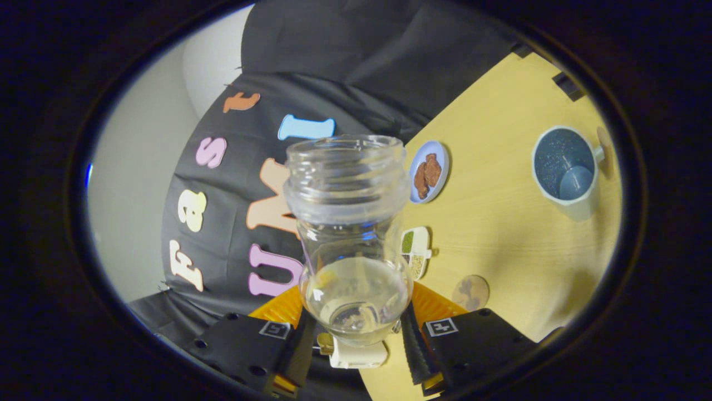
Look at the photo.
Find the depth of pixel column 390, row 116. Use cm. 87 centimeters from the camera.
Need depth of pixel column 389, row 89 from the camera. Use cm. Looks like 81 centimeters.
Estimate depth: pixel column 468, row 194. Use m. 0.33 meters or so.
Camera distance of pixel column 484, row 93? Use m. It's 0.29 meters away.
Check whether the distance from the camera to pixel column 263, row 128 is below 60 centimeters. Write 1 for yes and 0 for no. 0
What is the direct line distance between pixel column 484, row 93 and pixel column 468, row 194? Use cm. About 32 centimeters apart.
